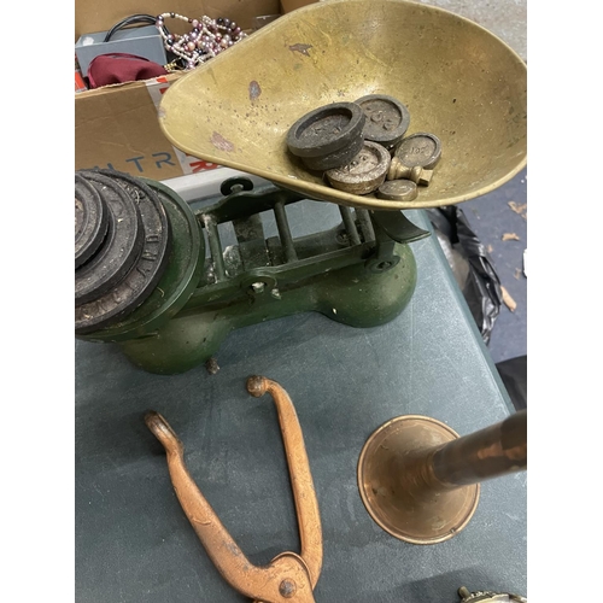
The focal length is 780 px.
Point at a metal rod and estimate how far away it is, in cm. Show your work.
Position in the image: (469, 458)
Opposite edges: (403, 483), (526, 437)
Apparent span = √((526 − 403)² + (483 − 437)²) = 131 px
Real span ≈ 9.6 cm
Distance = focal length × real span ÷ apparent span = 780 × 9.6 ÷ 131 = 57.2 cm
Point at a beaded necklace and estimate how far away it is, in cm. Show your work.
Position in the image: (199, 37)
Opposite edges: (162, 37), (245, 36)
Apparent span = √((245 − 162)² + (37 − 36)²) = 83 px
Real span ≈ 9.8 cm
Distance = focal length × real span ÷ apparent span = 780 × 9.8 ÷ 83 = 92.1 cm
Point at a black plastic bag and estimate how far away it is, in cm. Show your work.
Position in the image: (469, 265)
Opposite edges: (444, 208), (489, 343)
Apparent span = √((489 − 444)² + (343 − 208)²) = 142 px
Real span ≈ 16.8 cm
Distance = focal length × real span ÷ apparent span = 780 × 16.8 ÷ 142 = 92.3 cm
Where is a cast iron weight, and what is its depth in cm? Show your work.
Position in the image: (142, 263)
Opposite edges: (112, 323), (147, 186)
Apparent span = √((147 − 112)² + (323 − 186)²) = 141 px
Real span ≈ 11.0 cm
Distance = focal length × real span ÷ apparent span = 780 × 11.0 ÷ 141 = 60.9 cm
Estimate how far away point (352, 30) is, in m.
0.64
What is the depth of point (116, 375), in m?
0.77
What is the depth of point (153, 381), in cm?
76.7
